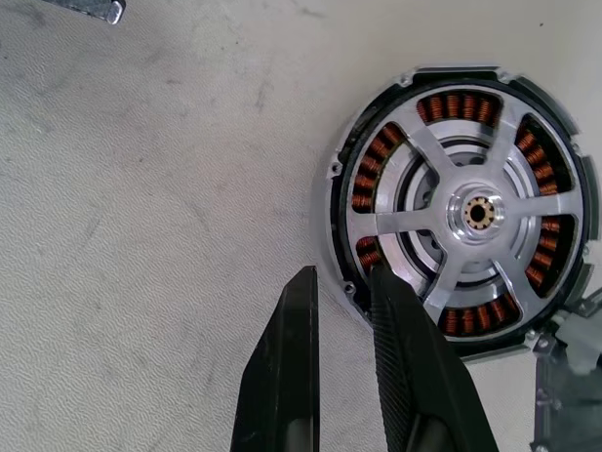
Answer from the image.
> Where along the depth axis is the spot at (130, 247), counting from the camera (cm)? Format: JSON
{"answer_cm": 11.3}
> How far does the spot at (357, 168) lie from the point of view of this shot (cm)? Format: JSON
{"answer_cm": 11.4}
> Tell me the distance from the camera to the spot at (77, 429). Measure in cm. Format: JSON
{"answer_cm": 10.3}
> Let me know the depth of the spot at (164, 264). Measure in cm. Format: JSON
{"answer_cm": 11.5}
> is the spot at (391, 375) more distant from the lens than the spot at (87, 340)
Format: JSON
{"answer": false}
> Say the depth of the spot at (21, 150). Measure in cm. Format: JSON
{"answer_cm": 10.9}
